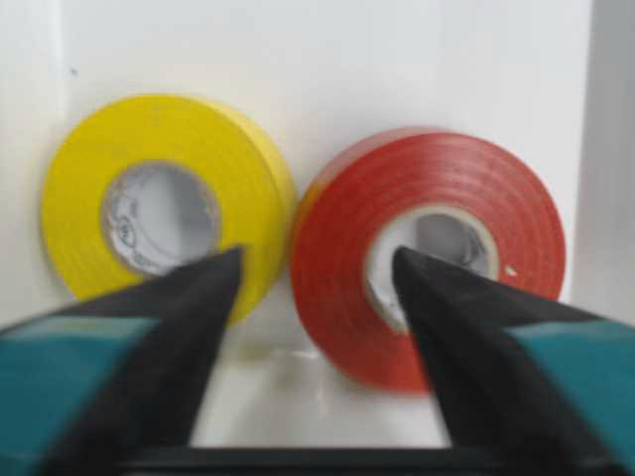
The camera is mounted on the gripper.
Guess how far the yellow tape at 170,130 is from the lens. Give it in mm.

177

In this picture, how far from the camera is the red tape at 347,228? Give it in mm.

169

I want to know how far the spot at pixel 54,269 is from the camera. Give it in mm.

207

